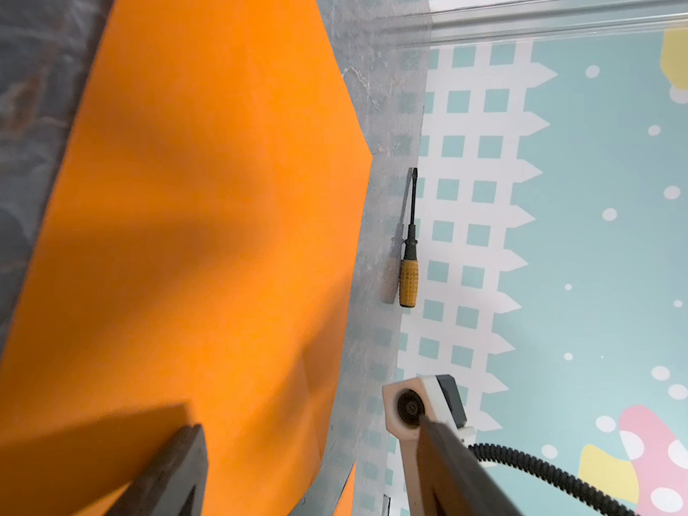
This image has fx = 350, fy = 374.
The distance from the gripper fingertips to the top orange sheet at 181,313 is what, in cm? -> about 4.7 cm
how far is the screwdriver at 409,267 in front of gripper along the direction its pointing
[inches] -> about 12.4 in
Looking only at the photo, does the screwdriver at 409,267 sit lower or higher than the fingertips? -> higher
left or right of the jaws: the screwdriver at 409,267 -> right
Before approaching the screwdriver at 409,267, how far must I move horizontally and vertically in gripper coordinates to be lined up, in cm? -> right: 13.0 cm, down: 12.7 cm
